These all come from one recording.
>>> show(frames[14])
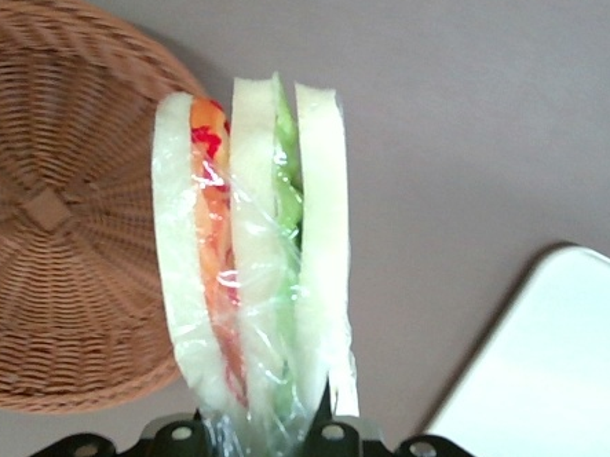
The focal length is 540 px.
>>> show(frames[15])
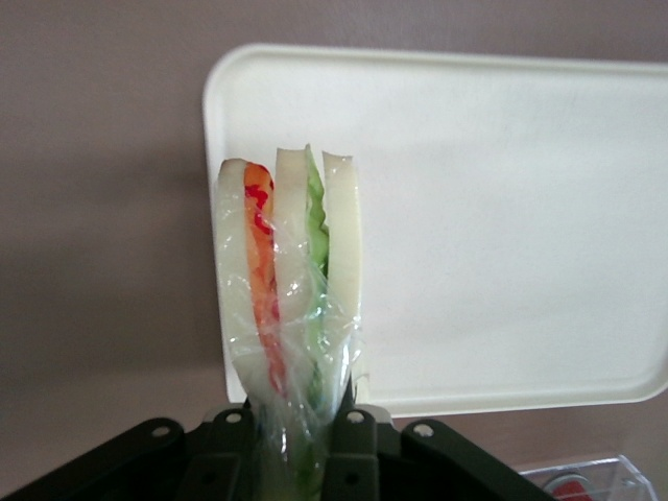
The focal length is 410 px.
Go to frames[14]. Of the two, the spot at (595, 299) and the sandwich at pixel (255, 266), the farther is the spot at (595, 299).
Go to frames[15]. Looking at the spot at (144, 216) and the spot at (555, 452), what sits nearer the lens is the spot at (144, 216).
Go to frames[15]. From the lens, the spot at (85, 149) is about 24.2 cm away.
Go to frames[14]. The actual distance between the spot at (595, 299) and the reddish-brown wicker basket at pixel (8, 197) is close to 46.8 cm.
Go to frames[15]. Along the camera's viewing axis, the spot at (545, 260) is 30.3 cm out.
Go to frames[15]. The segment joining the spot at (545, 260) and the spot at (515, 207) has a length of 5.2 cm.
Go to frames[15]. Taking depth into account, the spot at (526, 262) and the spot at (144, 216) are 27.1 cm apart.
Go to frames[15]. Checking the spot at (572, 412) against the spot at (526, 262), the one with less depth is the spot at (526, 262).
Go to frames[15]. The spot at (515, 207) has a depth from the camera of 28.4 cm.
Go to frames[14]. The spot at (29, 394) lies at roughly 39.6 cm from the camera.
